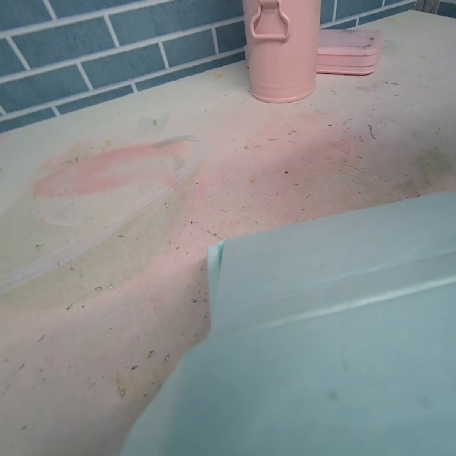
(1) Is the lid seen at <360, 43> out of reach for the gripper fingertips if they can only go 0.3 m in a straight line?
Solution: Yes.
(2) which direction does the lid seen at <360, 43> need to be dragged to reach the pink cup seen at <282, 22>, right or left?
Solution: Left.
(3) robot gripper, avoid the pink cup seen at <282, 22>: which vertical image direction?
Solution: Down.
